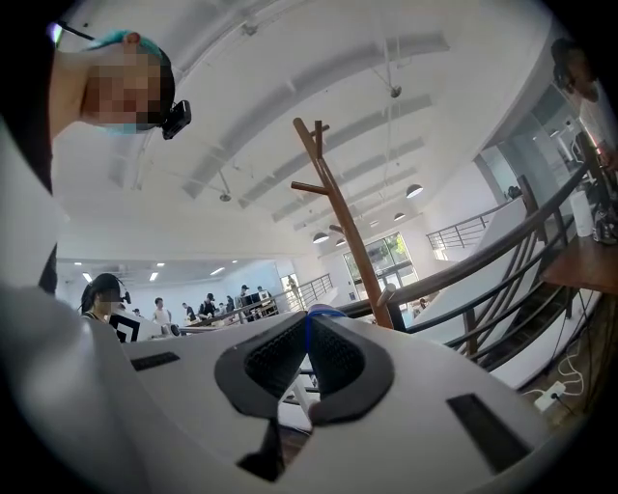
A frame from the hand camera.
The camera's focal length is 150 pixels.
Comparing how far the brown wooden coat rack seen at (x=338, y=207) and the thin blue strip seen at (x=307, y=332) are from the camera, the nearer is the thin blue strip.
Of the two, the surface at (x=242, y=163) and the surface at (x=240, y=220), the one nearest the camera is the surface at (x=242, y=163).
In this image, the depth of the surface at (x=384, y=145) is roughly three hundred sixteen centimetres.
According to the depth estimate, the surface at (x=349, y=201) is five hundred twenty-two centimetres from the camera.
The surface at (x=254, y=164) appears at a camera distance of two hundred seventy-eight centimetres.
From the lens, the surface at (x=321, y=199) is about four hundred seventy-four centimetres away.
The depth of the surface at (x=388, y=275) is six hundred three centimetres.
